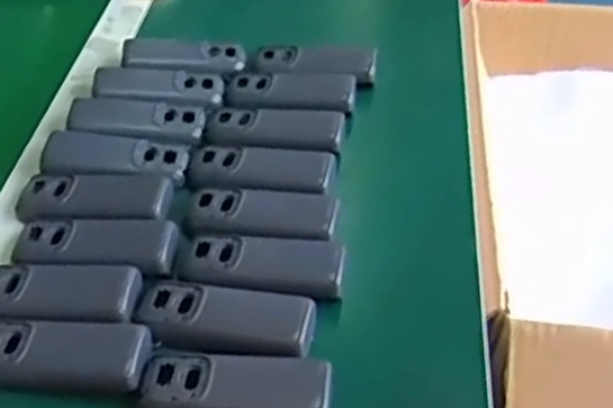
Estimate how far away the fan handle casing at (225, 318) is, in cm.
48.9
